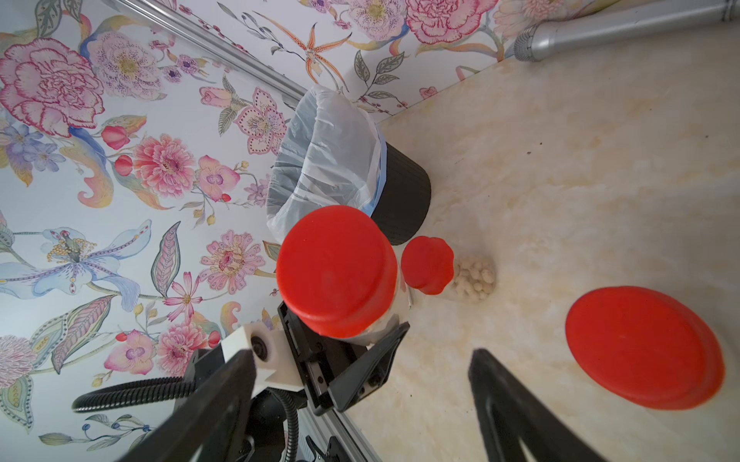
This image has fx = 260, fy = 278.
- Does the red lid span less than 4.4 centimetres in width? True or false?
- false
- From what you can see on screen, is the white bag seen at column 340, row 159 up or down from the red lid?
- up
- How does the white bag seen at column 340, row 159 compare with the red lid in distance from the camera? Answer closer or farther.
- farther
